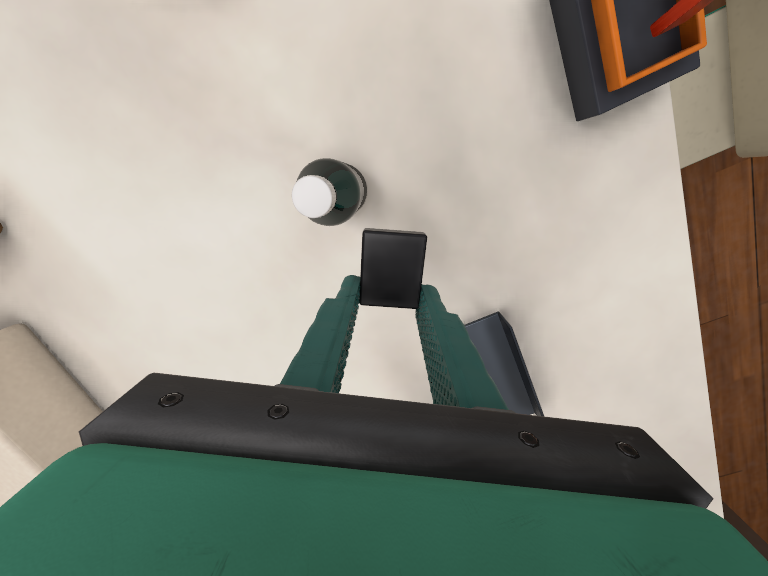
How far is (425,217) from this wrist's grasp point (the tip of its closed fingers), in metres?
0.175

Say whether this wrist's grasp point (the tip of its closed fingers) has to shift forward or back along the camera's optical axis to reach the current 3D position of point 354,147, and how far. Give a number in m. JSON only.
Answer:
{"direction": "forward", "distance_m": 0.119}

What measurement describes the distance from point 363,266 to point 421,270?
3.7 cm

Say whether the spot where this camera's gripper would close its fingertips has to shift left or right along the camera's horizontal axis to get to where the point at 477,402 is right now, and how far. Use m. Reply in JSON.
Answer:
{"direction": "right", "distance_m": 0.026}

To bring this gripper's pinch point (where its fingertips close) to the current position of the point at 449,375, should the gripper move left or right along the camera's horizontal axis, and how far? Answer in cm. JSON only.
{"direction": "right", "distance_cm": 2.1}

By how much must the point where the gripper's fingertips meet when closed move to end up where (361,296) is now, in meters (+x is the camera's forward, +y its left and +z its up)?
(-0.013, 0.018, 0.000)

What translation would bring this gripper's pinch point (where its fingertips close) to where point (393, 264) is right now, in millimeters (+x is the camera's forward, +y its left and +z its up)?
(-21, -3, 20)

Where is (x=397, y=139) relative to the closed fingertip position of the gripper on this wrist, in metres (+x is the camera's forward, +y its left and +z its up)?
(0.116, -0.011, 0.167)

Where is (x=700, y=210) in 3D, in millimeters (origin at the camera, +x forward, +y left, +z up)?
(1135, -1201, 294)

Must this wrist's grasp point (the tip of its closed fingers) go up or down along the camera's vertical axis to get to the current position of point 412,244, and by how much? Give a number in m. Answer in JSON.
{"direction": "up", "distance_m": 0.032}

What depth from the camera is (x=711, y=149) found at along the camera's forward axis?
865mm

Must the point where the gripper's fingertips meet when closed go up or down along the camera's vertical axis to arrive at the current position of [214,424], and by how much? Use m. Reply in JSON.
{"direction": "down", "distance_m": 0.023}

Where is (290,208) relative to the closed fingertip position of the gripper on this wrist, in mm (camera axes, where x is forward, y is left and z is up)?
(142, 113, 99)

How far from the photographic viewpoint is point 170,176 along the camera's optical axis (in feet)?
1.115

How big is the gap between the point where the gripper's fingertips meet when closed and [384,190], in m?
0.178

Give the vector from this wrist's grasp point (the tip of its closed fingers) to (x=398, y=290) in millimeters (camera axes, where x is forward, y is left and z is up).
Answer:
(-15, -6, 4)

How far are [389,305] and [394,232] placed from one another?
1.89 inches

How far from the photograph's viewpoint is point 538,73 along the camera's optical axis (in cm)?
30.2

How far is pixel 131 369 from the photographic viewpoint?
430 millimetres

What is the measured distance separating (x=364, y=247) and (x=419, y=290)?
0.045m
